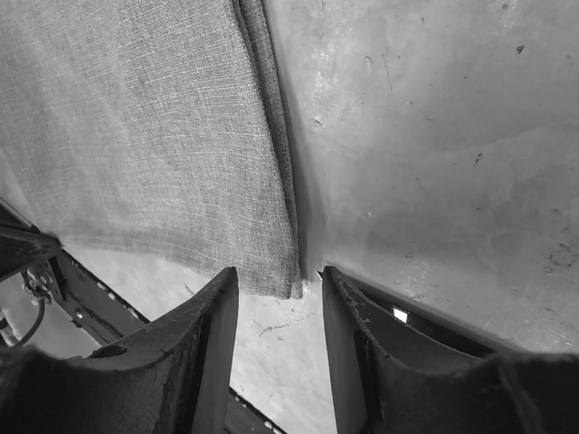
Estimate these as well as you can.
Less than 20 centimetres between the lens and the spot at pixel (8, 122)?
No
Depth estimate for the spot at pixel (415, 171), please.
The spot at pixel (415, 171) sits about 12.3 centimetres away.
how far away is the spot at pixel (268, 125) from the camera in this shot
Looks like 14.9 centimetres.
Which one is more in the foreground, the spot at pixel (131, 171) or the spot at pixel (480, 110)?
The spot at pixel (480, 110) is nearer.
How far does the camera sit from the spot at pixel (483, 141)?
It's about 10.7 centimetres away.
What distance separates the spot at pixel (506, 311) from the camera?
About 12.5 centimetres.
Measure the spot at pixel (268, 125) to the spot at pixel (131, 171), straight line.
They're about 11.4 centimetres apart.
